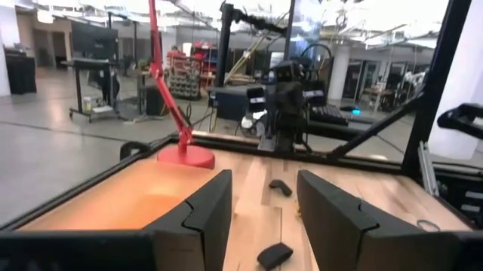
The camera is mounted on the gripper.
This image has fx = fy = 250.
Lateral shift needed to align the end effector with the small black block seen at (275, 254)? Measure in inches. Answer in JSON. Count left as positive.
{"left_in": -1.1}
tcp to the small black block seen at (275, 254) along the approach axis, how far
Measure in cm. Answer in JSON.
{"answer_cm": 12.9}
